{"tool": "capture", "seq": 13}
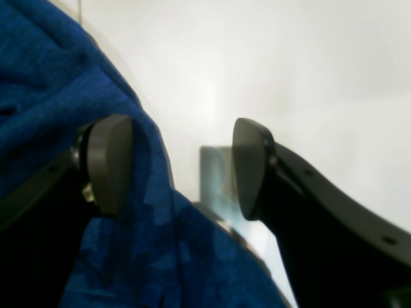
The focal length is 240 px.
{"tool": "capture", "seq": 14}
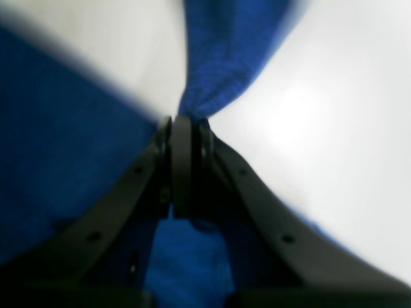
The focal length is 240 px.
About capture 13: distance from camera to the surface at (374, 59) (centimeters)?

around 11.6 cm

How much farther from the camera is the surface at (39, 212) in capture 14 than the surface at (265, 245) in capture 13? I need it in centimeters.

2.9 cm

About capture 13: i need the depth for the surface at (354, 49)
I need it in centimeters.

around 11.6 cm

